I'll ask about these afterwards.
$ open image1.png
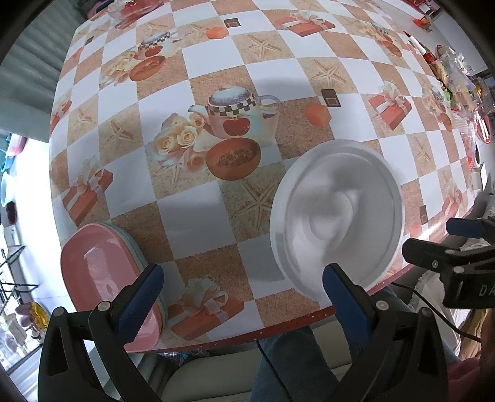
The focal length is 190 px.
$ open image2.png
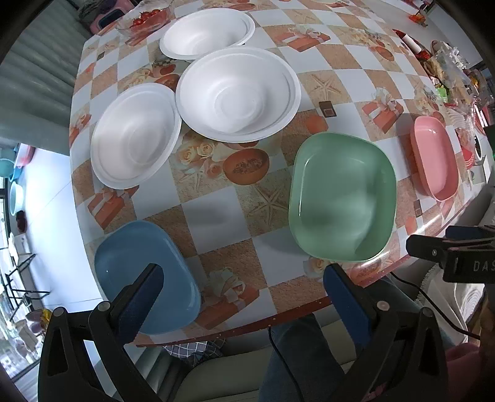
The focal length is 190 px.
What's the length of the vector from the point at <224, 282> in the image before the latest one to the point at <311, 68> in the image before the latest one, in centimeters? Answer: ~26.2 centimeters
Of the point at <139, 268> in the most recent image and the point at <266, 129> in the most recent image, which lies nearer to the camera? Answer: That would be the point at <266, 129> in the most recent image.
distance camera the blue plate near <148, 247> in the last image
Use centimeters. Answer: The camera is 21.7 centimeters from the blue plate near <148, 247> in the last image.
